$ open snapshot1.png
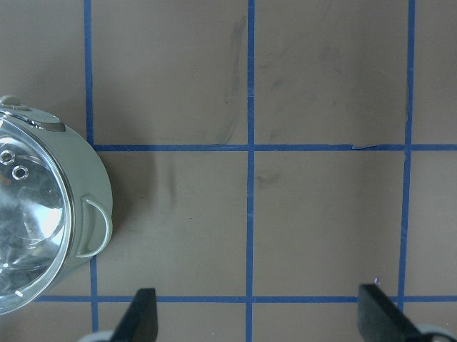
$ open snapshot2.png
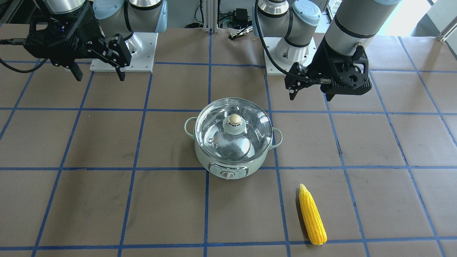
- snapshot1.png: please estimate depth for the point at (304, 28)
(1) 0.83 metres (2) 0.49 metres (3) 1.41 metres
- 2
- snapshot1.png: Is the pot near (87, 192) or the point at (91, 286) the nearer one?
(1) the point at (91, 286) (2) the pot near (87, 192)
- 2
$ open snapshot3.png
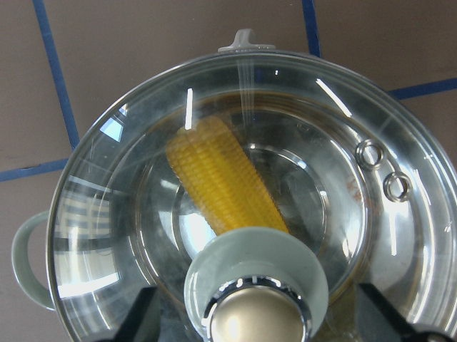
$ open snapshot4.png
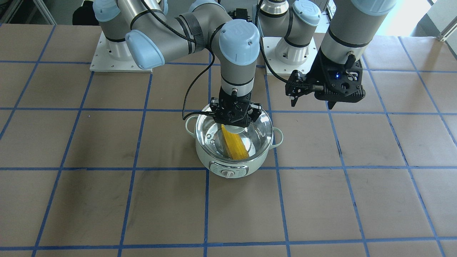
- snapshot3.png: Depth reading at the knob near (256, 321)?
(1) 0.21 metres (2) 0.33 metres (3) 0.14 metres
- 3
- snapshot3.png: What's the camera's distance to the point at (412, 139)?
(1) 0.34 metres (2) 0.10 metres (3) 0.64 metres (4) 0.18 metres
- 4
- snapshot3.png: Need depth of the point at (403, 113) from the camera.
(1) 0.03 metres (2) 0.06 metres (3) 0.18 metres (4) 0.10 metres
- 3
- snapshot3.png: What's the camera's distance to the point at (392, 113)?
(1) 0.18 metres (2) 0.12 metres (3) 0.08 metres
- 1
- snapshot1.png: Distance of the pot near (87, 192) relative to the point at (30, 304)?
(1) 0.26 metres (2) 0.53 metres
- 1
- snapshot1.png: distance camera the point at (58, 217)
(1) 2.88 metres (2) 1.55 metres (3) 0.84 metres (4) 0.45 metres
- 4
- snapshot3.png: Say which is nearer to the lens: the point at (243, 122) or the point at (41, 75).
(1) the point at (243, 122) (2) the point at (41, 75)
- 1
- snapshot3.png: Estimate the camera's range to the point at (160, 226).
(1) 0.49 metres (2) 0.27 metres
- 2
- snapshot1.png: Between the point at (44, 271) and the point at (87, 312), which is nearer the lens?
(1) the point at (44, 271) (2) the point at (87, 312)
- 1
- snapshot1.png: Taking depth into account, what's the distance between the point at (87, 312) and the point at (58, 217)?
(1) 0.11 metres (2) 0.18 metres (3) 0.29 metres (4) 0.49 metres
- 2
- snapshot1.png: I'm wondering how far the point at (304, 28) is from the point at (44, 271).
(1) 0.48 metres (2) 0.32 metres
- 1
